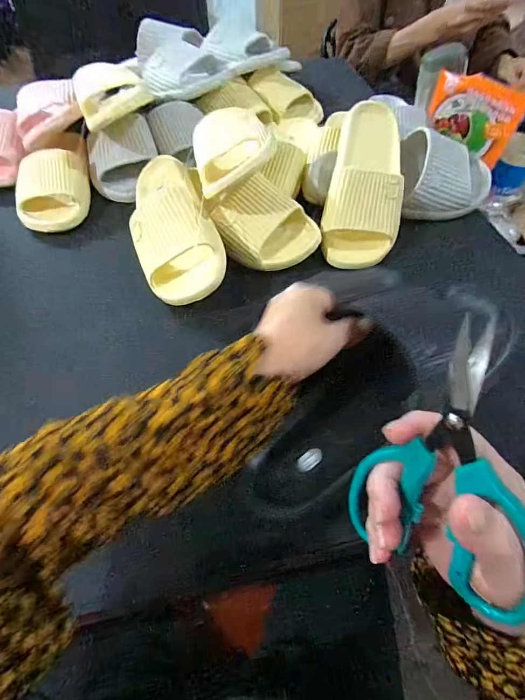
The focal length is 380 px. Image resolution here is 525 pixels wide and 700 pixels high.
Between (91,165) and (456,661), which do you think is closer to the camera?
(456,661)

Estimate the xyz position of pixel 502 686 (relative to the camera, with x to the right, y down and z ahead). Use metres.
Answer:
(0.154, 0.215, 0.240)

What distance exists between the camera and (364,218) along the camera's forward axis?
0.490 metres

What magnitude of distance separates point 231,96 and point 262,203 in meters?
0.322

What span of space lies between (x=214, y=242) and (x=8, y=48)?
2.146m

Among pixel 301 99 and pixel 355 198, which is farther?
pixel 301 99

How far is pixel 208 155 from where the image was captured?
1.497 feet

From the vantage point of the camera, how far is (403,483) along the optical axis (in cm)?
20.9

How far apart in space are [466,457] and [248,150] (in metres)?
0.406

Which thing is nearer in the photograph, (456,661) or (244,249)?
(456,661)

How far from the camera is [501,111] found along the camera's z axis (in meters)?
0.547

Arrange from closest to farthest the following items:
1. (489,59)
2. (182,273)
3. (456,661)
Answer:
(456,661), (182,273), (489,59)

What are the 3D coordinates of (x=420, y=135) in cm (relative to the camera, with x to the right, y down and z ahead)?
(22.8, -30.9, 54.2)

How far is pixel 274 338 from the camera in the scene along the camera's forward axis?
0.261 metres

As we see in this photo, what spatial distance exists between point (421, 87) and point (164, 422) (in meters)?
0.746

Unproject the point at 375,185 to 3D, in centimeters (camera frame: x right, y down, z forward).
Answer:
(14.4, -20.8, 47.6)

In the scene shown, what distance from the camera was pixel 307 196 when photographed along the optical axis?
0.554 meters

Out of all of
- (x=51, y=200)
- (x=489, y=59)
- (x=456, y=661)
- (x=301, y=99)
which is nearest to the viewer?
(x=456, y=661)

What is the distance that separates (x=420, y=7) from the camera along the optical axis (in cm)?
95.4

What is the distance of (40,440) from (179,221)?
0.971 feet

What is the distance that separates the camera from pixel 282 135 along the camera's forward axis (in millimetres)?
645

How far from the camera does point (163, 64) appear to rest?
640mm

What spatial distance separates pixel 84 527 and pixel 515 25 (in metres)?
2.828
